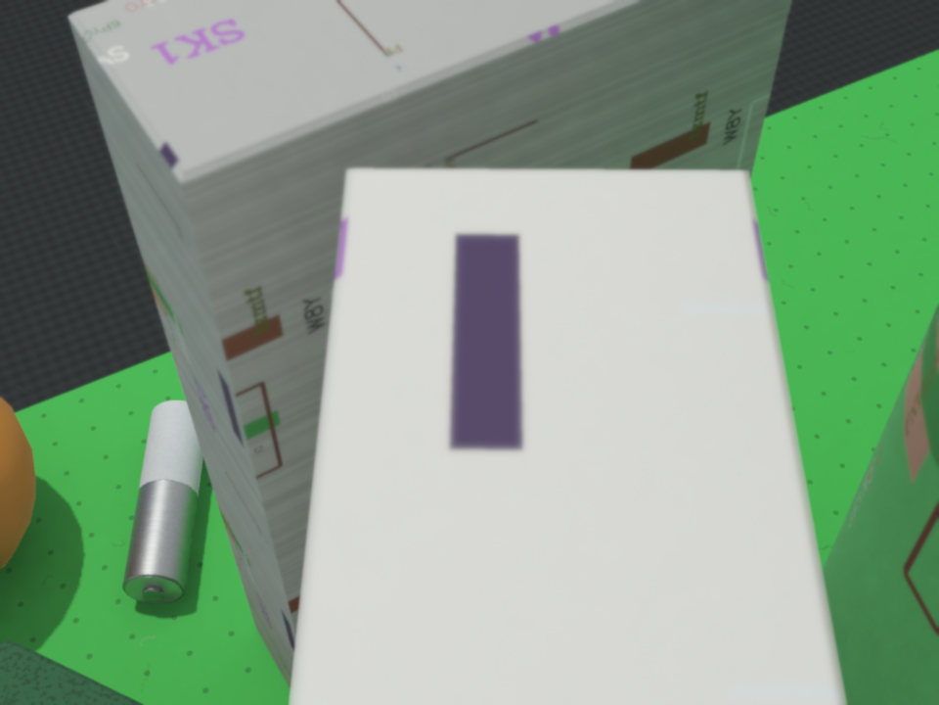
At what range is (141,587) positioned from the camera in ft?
0.95

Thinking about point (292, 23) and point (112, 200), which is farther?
point (112, 200)

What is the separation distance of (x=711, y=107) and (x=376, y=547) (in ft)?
0.36

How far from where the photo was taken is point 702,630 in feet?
0.31

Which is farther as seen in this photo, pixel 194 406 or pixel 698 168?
pixel 194 406

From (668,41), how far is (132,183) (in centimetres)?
7.5

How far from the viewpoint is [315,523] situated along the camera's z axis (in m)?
0.10

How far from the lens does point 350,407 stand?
107 mm

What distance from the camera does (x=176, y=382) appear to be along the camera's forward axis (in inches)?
13.30

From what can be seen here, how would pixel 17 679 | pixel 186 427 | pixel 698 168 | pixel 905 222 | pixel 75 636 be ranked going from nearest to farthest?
pixel 698 168 → pixel 17 679 → pixel 75 636 → pixel 186 427 → pixel 905 222

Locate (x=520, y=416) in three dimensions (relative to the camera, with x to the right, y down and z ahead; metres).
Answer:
(0.004, 0.005, 0.106)

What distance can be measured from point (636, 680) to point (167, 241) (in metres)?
0.10

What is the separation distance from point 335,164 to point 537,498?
0.209 feet

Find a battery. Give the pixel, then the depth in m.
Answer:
(164, 507), 0.297 m

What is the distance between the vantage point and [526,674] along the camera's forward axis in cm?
9.2

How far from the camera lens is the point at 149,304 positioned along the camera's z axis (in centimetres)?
137.2

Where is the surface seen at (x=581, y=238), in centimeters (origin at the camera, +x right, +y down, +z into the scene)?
(1.1, -1.1, 11.9)

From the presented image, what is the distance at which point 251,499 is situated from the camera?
201 millimetres
